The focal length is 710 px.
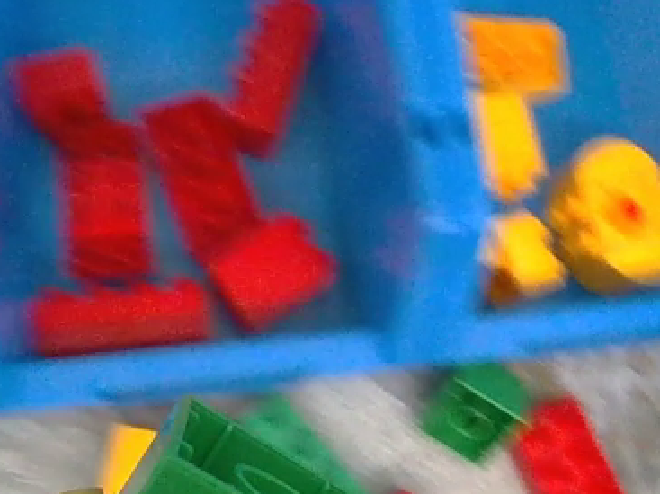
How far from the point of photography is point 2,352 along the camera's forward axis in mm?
221

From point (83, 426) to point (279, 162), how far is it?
14.0 cm

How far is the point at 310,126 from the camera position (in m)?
0.32

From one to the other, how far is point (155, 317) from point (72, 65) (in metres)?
0.11

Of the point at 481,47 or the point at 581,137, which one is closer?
the point at 481,47

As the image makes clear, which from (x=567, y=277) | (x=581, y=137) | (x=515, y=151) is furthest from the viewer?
(x=581, y=137)

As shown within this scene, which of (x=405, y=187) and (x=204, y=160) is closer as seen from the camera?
(x=405, y=187)

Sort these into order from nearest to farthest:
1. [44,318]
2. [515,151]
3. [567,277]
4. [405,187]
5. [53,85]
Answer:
[405,187] < [44,318] < [53,85] < [515,151] < [567,277]

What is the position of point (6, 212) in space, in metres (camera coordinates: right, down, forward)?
(-0.115, -0.012, 0.246)

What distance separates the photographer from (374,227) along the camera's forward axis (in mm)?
250

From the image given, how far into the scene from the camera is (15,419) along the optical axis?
0.27 m

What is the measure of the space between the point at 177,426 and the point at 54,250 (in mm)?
227

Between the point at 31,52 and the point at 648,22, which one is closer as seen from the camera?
the point at 31,52

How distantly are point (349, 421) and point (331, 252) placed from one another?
7.2 cm

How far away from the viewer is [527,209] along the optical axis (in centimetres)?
33.0

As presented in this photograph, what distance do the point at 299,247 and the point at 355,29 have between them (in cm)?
8.3

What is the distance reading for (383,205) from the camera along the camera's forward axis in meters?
0.24

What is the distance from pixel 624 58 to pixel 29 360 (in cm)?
30.2

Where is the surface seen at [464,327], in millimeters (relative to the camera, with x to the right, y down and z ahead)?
(46, 28, 244)

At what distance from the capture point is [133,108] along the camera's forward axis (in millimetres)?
313

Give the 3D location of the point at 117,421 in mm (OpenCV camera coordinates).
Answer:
(-87, 71, 281)

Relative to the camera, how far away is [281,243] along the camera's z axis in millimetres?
277

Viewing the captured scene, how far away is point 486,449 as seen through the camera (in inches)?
11.39
